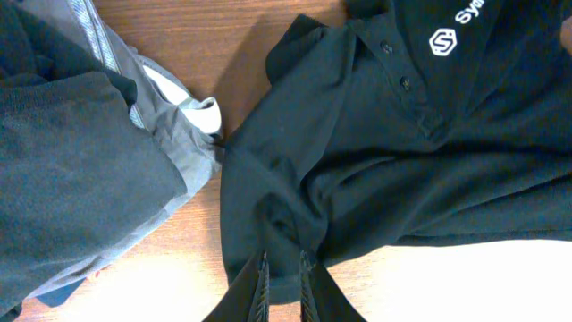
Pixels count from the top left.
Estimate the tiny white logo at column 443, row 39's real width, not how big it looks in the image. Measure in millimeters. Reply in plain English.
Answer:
Around 25 millimetres, I'd say.
